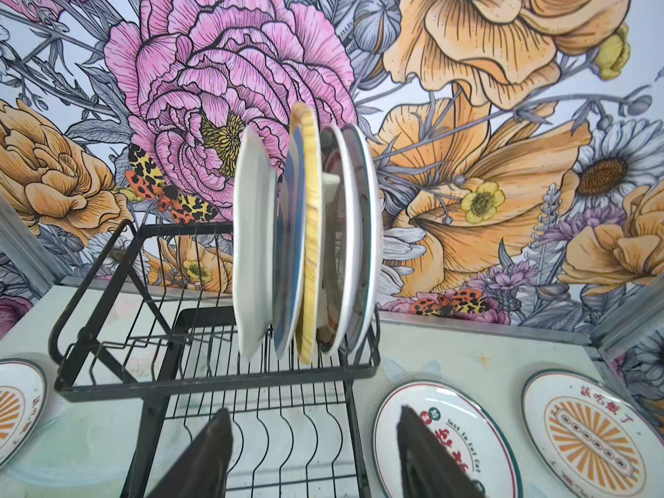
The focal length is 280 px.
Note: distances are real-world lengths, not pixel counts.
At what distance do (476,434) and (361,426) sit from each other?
17.6 cm

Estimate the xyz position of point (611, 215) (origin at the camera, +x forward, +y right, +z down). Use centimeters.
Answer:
(43.9, 40.7, -4.5)

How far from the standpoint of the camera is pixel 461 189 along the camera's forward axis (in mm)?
429

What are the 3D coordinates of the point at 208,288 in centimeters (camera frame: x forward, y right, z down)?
(60.9, -28.2, 8.5)

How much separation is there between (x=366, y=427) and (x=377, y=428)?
0.02 m

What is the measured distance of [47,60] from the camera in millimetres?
354

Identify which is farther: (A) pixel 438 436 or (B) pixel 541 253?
(B) pixel 541 253

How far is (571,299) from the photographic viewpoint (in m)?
0.55

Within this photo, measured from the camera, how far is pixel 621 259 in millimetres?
488

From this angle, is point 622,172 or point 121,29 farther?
point 622,172

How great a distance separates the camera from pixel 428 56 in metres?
0.34

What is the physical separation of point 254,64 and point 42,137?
1.202 feet

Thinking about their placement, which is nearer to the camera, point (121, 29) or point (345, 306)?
point (345, 306)

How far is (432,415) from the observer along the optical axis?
444mm

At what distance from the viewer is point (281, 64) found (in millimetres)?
346

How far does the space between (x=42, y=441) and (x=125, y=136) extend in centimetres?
44.1

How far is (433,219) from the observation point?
0.46 meters
